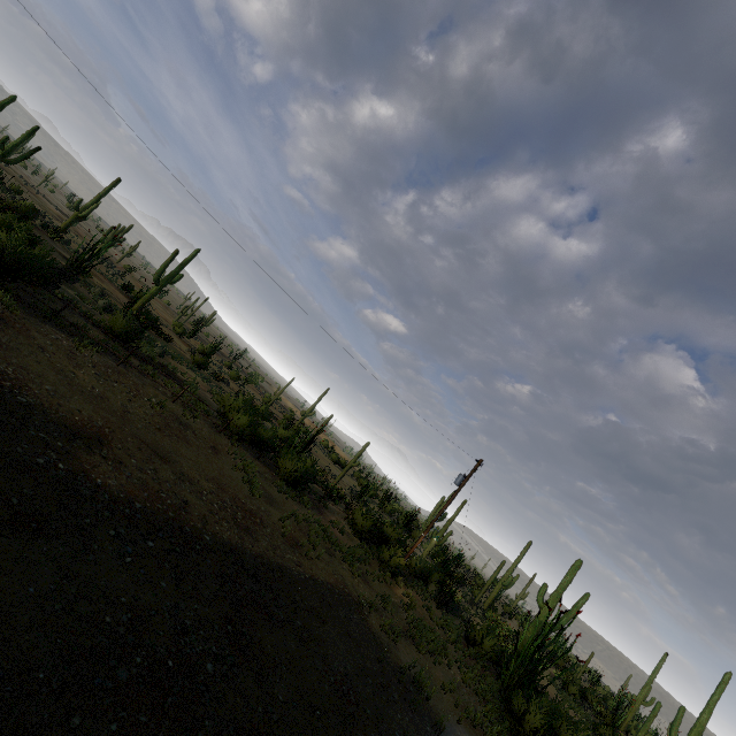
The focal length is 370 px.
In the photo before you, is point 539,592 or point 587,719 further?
point 587,719

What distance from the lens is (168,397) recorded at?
15.8 metres

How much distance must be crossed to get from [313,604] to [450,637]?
12.5 m

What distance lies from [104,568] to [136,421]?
6.68 meters

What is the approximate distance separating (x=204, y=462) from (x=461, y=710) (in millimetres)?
11806

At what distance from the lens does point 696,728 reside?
83.6ft

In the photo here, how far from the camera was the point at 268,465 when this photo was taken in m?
19.8

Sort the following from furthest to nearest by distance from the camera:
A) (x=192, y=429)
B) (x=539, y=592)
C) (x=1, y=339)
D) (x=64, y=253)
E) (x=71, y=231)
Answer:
(x=71, y=231) > (x=64, y=253) > (x=539, y=592) > (x=192, y=429) > (x=1, y=339)

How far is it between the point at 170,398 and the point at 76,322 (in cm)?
491

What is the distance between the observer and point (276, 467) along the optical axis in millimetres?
20578

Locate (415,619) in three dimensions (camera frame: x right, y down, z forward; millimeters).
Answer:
(2010, 10584, 15500)

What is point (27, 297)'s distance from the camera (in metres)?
13.4

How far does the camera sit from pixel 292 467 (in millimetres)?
18328

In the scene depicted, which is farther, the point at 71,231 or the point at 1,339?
the point at 71,231

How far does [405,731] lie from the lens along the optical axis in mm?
8164

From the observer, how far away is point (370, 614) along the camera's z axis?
1304cm

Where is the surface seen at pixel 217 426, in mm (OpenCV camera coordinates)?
(-7079, 2740, 17359)

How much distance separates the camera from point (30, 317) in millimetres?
11734

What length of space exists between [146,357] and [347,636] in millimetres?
18319

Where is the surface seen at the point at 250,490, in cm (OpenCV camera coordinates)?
(-447, 465, 1397)

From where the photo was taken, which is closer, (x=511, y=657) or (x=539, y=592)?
(x=511, y=657)

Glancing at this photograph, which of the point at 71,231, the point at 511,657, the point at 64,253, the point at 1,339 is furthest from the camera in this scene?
the point at 71,231

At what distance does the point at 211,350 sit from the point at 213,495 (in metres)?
53.0
